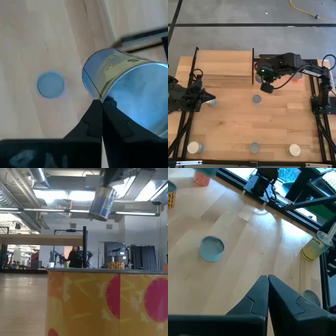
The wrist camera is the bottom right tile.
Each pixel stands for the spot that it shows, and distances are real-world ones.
Query: Between the spot at column 327, row 297 and the spot at column 263, row 314, what's the distance?
Result: 56.1 centimeters
Query: Give an estimate of the distance between the spot at column 248, row 280 and the spot at column 329, row 206.
Result: 84.9 centimeters
Query: is the spot at column 220, row 228 more distant from the lens than the spot at column 329, row 206
(yes/no)
Result: no
